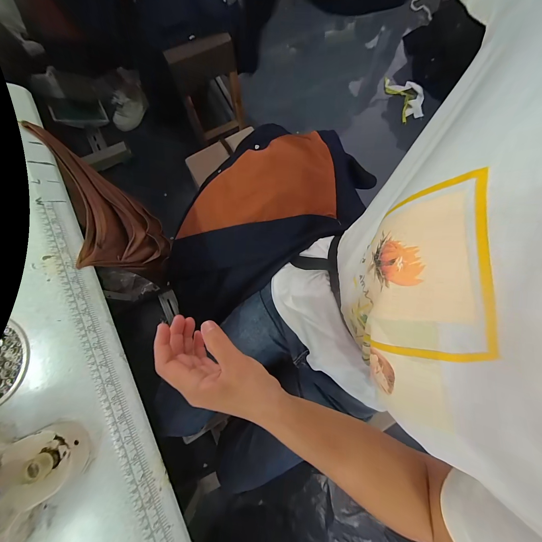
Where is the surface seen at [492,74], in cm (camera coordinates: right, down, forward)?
(15.0, -13.3, 15.8)

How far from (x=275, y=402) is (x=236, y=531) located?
2.829ft

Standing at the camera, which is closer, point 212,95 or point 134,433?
point 134,433

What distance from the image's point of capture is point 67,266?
0.340 m

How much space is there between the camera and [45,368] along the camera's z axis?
30.3cm

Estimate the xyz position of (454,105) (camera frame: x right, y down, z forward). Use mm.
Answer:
(148, -134, 190)

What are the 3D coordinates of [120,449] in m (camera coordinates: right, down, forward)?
(-0.184, 0.218, 0.286)

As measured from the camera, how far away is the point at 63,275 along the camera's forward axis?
334mm

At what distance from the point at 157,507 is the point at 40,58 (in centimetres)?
202.6

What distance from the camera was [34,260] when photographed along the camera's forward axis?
33.2 cm

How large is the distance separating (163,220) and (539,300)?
144.9 cm

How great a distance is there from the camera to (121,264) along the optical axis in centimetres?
44.4

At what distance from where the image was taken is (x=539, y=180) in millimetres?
119

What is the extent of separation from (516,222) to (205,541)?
1033 mm

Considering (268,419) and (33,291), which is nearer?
(268,419)

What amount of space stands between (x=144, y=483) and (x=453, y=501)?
1.073 feet

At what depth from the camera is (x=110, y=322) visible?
341 millimetres

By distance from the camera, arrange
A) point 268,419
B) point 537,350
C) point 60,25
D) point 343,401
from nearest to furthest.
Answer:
point 537,350 → point 268,419 → point 343,401 → point 60,25

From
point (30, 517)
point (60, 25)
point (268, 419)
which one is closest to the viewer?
point (268, 419)

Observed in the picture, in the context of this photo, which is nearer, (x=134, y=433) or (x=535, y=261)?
(x=535, y=261)

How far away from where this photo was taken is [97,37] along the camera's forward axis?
889 millimetres

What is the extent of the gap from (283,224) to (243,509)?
96.4 cm

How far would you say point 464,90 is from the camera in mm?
184
